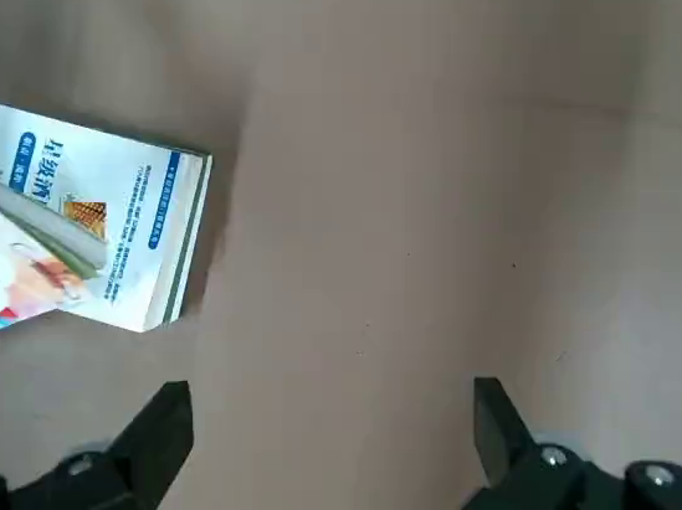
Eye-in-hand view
> How do I reposition the tool tip sideways and up or down so it's aimed at the book at 136,192?
A. 19.8 centimeters right / 4.1 centimeters down
B. 19.8 centimeters right / 4.1 centimeters up
C. 19.8 centimeters left / 4.1 centimeters up
D. 19.8 centimeters left / 4.1 centimeters down
C.
> Would a 10 centimeters advance of the TCP along its approach vector fall short of the book at 136,192?
A. Yes
B. No
A.
